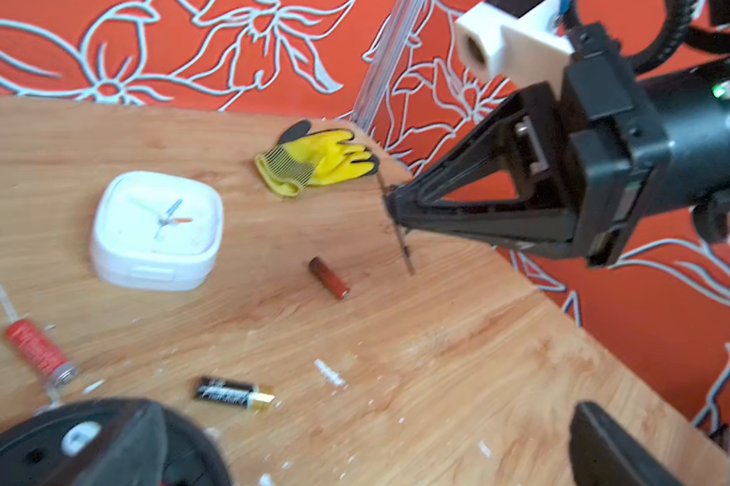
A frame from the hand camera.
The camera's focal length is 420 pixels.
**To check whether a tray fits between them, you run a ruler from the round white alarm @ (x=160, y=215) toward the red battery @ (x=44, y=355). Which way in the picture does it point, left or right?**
left

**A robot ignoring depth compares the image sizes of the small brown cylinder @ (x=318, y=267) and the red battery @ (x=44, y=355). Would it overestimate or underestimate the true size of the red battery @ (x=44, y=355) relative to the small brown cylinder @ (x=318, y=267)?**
overestimate

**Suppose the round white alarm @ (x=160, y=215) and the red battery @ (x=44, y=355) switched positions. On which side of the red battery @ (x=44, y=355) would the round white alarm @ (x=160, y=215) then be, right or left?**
left

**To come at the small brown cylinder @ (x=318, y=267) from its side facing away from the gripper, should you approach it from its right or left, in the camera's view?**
left

